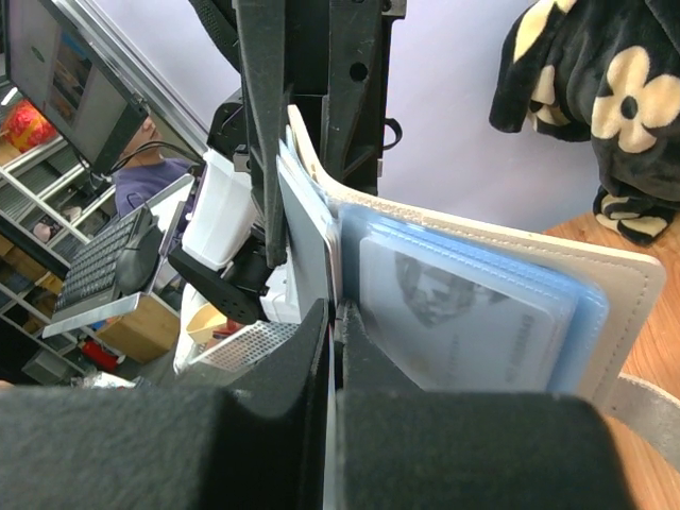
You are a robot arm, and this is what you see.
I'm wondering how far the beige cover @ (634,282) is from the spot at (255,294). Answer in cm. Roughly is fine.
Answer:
44 cm
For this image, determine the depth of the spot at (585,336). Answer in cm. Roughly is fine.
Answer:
10 cm
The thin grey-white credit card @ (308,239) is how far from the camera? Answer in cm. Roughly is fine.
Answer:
15 cm
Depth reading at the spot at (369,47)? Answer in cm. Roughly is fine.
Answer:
19 cm
